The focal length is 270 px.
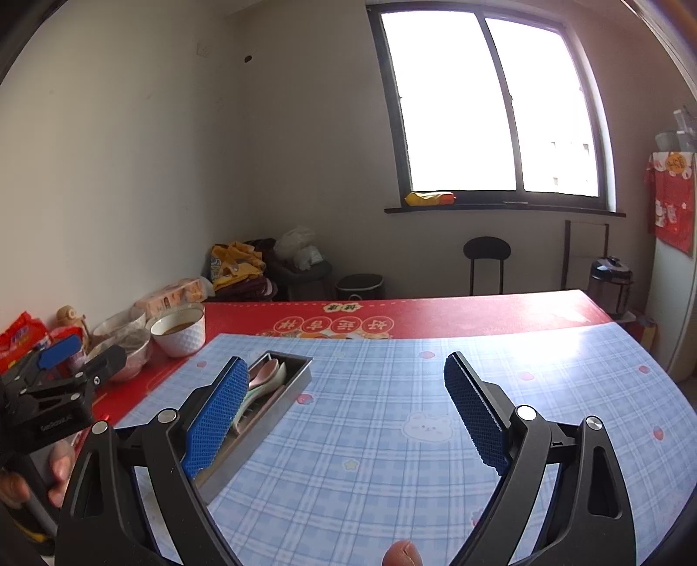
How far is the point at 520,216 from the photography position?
114.6 centimetres

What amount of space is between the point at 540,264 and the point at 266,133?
1.70 meters

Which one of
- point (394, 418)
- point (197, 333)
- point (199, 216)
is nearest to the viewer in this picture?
point (394, 418)

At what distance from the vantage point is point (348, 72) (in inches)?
43.83

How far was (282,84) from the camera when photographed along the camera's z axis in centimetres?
119.6

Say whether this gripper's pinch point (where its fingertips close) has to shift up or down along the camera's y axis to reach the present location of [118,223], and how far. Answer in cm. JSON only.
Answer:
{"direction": "up", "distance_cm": 26.3}

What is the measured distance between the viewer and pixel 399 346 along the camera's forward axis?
49.3cm

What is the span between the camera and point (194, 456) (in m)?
0.06

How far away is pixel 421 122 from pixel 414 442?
4.877ft

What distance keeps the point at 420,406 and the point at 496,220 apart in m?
1.21

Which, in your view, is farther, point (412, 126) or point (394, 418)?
point (412, 126)

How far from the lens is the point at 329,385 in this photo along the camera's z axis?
0.41 meters

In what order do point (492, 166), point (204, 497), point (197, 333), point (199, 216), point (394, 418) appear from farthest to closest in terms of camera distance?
point (492, 166), point (199, 216), point (197, 333), point (394, 418), point (204, 497)

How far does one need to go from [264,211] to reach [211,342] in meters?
1.05

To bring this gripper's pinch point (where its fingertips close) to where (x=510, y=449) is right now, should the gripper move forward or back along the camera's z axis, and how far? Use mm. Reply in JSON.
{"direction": "back", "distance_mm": 74}

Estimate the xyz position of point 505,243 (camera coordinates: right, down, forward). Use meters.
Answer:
(0.781, -0.222, 1.114)

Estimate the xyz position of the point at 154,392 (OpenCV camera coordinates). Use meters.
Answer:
(-0.370, 0.202, 0.405)

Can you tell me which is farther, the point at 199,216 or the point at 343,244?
the point at 343,244

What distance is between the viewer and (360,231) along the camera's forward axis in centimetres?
138.0

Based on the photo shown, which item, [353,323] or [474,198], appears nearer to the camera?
[353,323]

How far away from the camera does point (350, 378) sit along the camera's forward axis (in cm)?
42.3

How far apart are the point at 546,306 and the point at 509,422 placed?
64.4cm

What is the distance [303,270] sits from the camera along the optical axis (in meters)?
1.25

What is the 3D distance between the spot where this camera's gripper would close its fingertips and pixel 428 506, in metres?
0.21

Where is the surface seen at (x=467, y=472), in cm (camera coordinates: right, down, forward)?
(13.4, 19.8, 21.9)

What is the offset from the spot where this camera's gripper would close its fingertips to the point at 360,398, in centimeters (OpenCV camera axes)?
(2.3, 12.4, 24.5)

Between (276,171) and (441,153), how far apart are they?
91.9 cm
